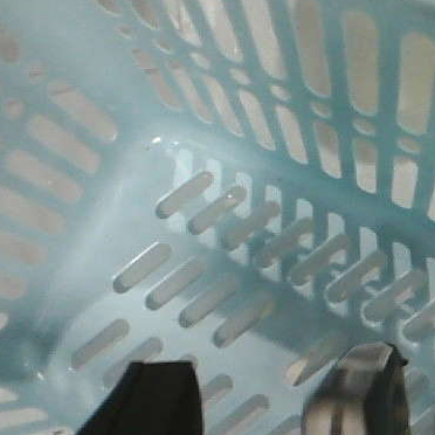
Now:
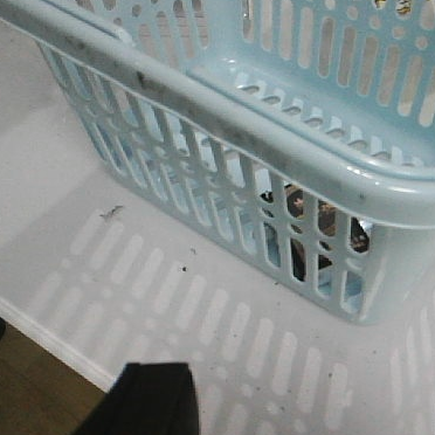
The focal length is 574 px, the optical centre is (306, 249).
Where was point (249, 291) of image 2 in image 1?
out of view
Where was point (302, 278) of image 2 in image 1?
out of view
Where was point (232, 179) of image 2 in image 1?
out of view
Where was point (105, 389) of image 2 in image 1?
out of view
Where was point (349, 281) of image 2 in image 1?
out of view
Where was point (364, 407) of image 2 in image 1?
out of view
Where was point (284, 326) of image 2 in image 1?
out of view
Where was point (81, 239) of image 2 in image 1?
out of view
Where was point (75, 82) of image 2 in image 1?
out of view
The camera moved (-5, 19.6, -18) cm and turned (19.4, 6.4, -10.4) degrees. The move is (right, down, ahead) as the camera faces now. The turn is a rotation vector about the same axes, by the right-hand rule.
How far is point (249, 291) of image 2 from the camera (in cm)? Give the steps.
Same point in image 1: out of view, so can't triangulate
Estimated depth ≈ 39.7 cm
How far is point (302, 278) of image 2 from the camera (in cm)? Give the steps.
Same point in image 1: out of view, so can't triangulate
Estimated depth ≈ 37.8 cm
